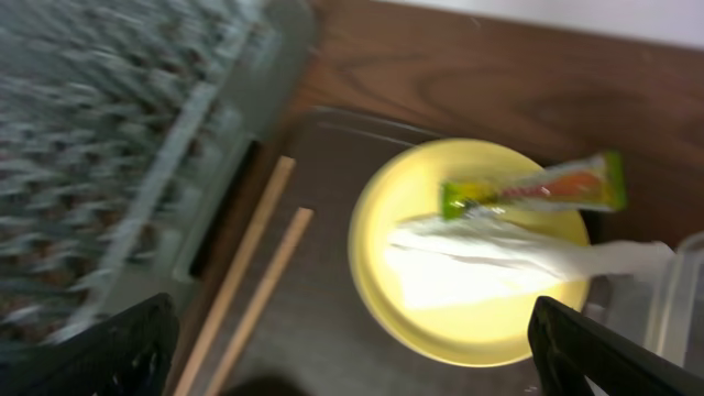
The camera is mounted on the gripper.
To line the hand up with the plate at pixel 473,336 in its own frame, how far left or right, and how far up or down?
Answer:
10cm right / 15cm down
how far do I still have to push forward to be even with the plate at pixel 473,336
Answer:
14cm
